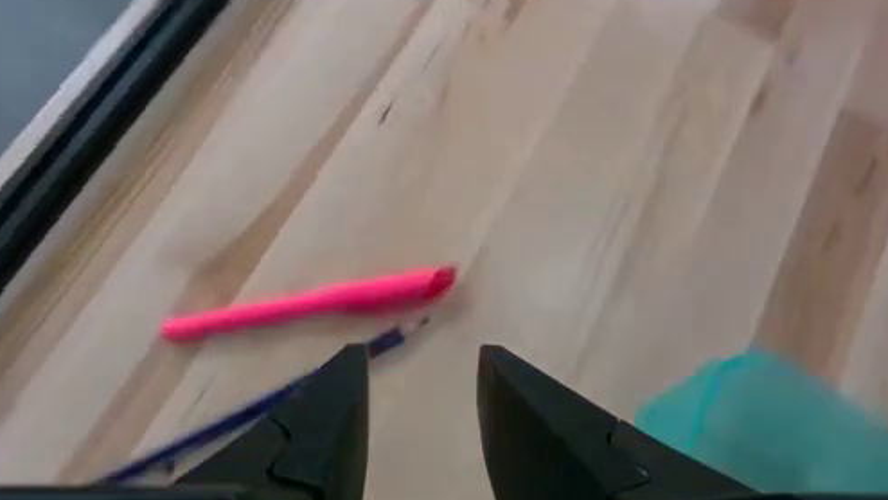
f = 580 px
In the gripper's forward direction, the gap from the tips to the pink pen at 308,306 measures 15.1 cm.
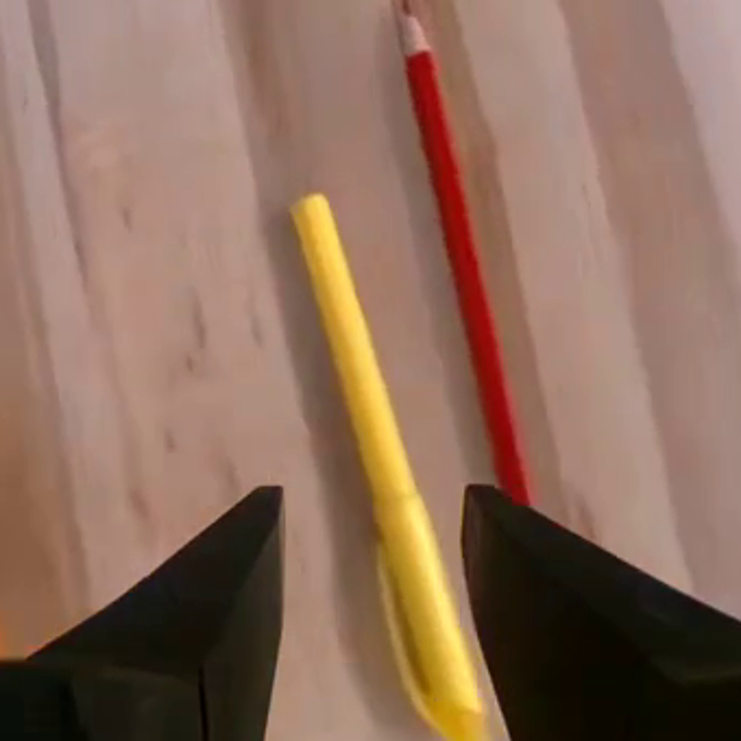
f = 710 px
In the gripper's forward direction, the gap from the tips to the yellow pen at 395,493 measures 5.4 cm.
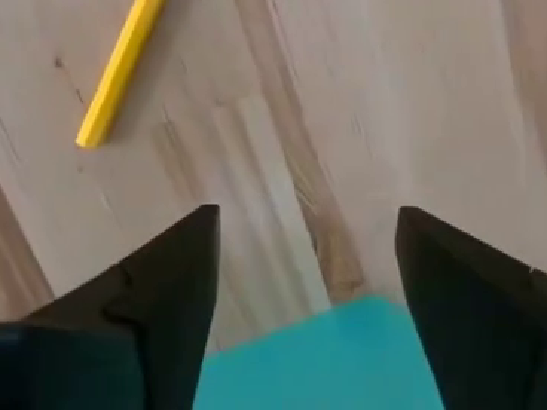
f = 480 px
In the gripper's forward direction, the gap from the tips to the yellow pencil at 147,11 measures 5.3 cm.
